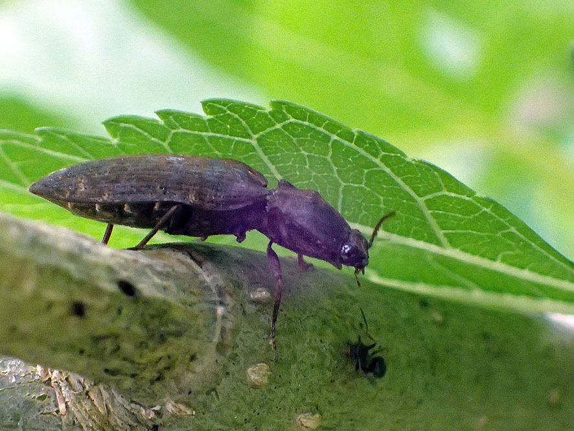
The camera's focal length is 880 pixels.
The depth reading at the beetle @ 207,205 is 4.4 cm.
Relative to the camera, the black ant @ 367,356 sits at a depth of 3.6 cm.
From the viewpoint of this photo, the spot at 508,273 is 4.2 cm away.
